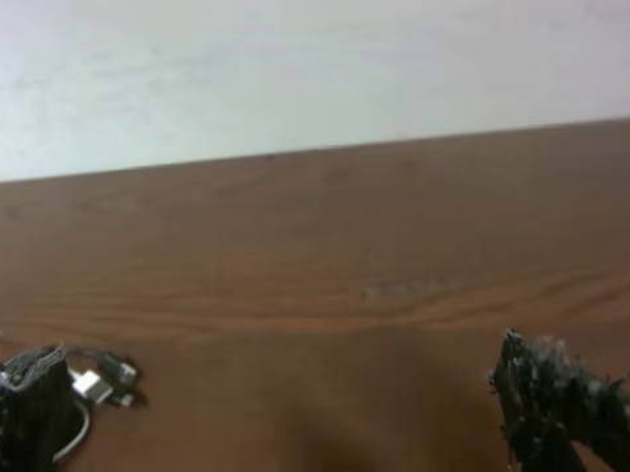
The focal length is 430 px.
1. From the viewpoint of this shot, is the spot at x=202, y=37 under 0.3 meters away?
no
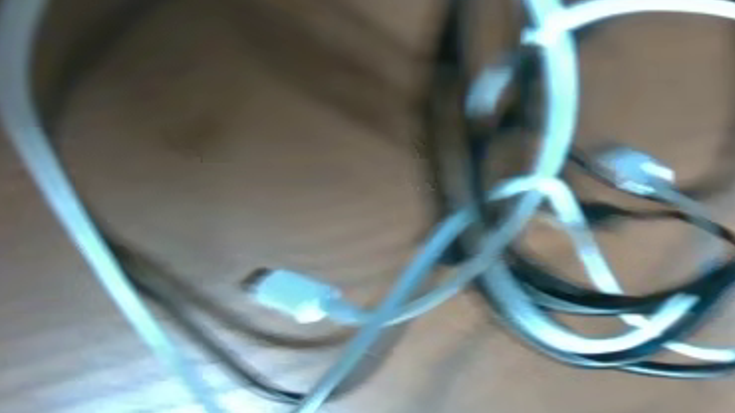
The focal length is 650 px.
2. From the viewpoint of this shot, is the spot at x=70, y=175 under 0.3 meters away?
yes
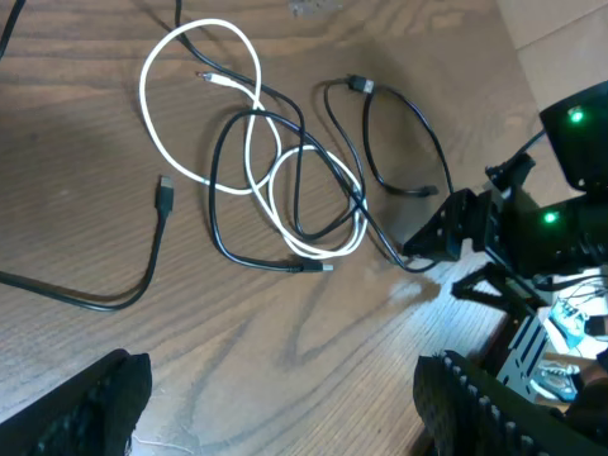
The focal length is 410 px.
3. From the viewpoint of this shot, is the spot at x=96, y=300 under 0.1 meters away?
no
